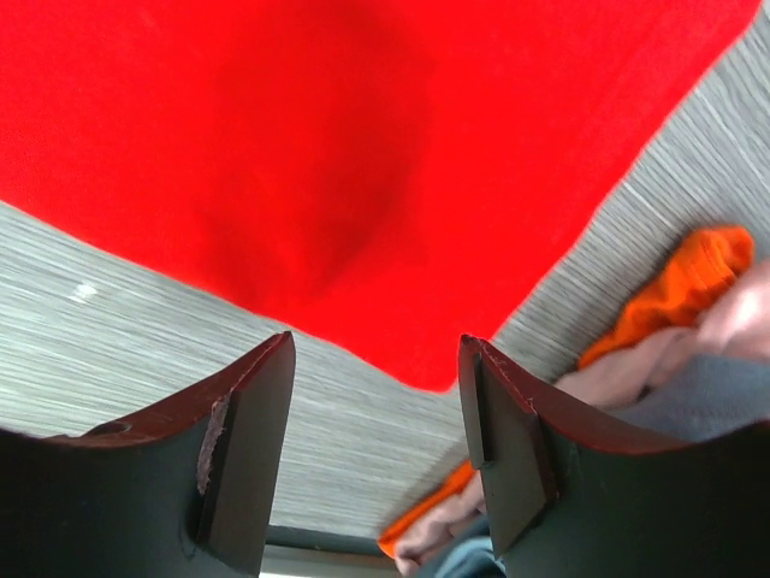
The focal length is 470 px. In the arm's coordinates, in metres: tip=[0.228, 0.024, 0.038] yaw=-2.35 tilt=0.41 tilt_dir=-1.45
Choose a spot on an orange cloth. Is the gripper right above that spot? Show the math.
Orange cloth: at (712, 258)
Spot straight below the gripper: (359, 299)
Offset right in the picture ≈ 0.134 m
Offset up in the picture ≈ 0.010 m
Picture right, in the arm's axes = (cos(yaw), sin(yaw)) = (cos(-2.35), sin(-2.35)) = (-0.703, -0.711)
Picture up, in the arm's axes = (-sin(yaw), cos(yaw)) = (0.711, -0.703)
Move = offset right · picture right + offset up · picture up = 0.134 · (-0.703, -0.711) + 0.010 · (0.711, -0.703) = (-0.087, -0.102) m
Target = tip + move = (0.228, 0.024) + (-0.087, -0.102) = (0.141, -0.078) m
Distance to move = √((-0.087)² + (-0.102)²) = 0.134 m
Lined up (within 0.02 m)? 0.134 ≥ 0.02, so no
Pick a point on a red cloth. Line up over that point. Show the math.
Red cloth: at (367, 171)
Spot straight below the gripper: (359, 299)
Offset right in the picture ≈ 0.003 m
Offset up in the picture ≈ 0.048 m
Picture right, in the arm's axes = (cos(yaw), sin(yaw)) = (cos(-2.35), sin(-2.35)) = (-0.703, -0.711)
Picture up, in the arm's axes = (-sin(yaw), cos(yaw)) = (0.711, -0.703)
Move = offset right · picture right + offset up · picture up = 0.003 · (-0.703, -0.711) + 0.048 · (0.711, -0.703) = (0.032, -0.036) m
Target = tip + move = (0.228, 0.024) + (0.032, -0.036) = (0.260, -0.012) m
Distance to move = √(0.032² + (-0.036)²) = 0.048 m
Lined up to begin with (within 0.02 m)? 0.048 ≥ 0.02, so no
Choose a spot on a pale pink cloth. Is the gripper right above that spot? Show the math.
Pale pink cloth: at (734, 330)
Spot straight below the gripper: (359, 299)
Offset right in the picture ≈ 0.134 m
Offset up in the picture ≈ -0.009 m
Picture right, in the arm's axes = (cos(yaw), sin(yaw)) = (cos(-2.35), sin(-2.35)) = (-0.703, -0.711)
Picture up, in the arm's axes = (-sin(yaw), cos(yaw)) = (0.711, -0.703)
Move = offset right · picture right + offset up · picture up = 0.134 · (-0.703, -0.711) + (-0.009) · (0.711, -0.703) = (-0.101, -0.089) m
Target = tip + move = (0.228, 0.024) + (-0.101, -0.089) = (0.127, -0.065) m
Distance to move = √((-0.101)² + (-0.089)²) = 0.135 m
Lined up (within 0.02 m)? 0.135 ≥ 0.02, so no
